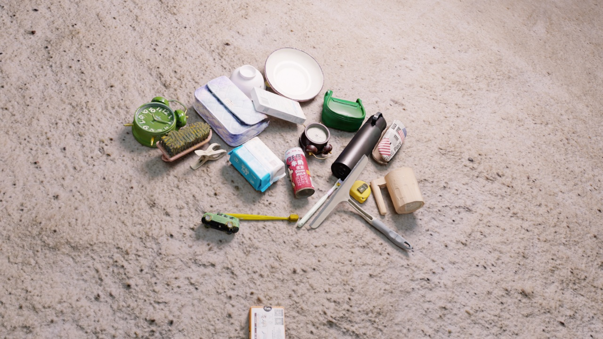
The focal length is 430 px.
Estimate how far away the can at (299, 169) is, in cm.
114.5
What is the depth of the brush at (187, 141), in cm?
110.4
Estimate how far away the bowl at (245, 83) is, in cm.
127.5
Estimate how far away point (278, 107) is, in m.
1.214
